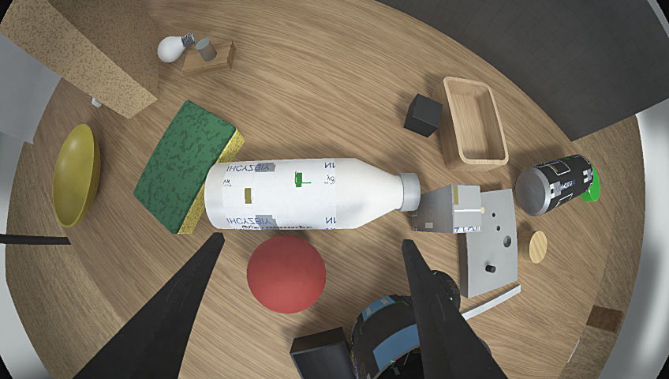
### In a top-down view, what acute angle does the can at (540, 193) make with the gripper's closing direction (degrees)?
13

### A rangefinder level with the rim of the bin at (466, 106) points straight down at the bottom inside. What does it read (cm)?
2.5

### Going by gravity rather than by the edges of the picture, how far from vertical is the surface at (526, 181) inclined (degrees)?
0

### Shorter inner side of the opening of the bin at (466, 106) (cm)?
5.4

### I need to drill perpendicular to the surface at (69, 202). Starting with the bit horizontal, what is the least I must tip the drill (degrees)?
53

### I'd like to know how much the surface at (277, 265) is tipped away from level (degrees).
23

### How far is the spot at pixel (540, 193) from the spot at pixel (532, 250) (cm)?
6.2

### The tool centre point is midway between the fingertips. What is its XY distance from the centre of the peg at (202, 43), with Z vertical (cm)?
22.6

